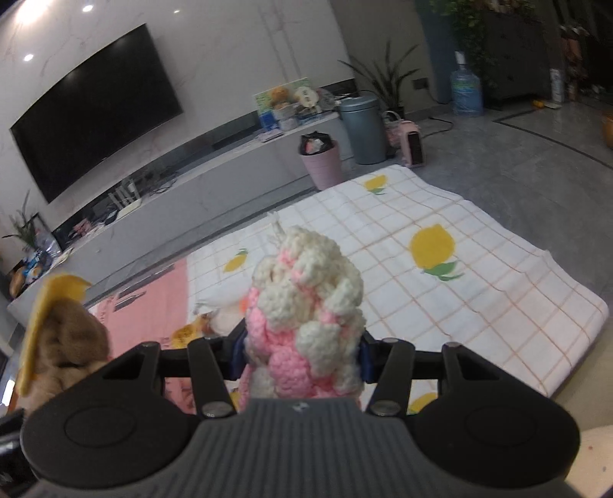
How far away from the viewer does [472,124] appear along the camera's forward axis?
1747 millimetres

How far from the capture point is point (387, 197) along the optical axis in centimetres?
54.0

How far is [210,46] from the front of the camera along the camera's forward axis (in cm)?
137.5

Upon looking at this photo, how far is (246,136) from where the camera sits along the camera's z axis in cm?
179.9

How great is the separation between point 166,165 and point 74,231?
91.8 centimetres

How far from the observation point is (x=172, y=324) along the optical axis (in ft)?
1.487

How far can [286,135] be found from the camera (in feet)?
5.284

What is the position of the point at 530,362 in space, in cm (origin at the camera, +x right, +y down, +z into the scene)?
(24.2, 11.2, 21.8)

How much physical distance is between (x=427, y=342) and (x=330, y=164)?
4.121 ft

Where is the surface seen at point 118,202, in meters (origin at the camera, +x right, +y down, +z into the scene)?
(-1.253, -0.379, 1.648)

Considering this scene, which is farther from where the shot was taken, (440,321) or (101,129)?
(101,129)

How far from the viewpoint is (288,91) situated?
1.658 m

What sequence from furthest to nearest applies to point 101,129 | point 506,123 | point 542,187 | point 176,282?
point 506,123, point 101,129, point 542,187, point 176,282

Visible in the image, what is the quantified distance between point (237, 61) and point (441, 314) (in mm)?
1856

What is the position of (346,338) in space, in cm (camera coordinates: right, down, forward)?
(1.6, 2.9, 9.8)

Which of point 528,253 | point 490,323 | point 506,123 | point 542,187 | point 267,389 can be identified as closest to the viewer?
point 267,389

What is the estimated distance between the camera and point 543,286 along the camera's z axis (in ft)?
0.894

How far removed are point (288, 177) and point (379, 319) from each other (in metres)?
1.533

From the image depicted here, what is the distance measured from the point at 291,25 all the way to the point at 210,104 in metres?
0.770

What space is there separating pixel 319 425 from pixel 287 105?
1.856 m

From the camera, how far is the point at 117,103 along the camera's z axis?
1.290 metres

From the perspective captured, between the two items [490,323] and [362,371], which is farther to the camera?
[490,323]

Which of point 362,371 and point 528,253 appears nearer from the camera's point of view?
point 362,371
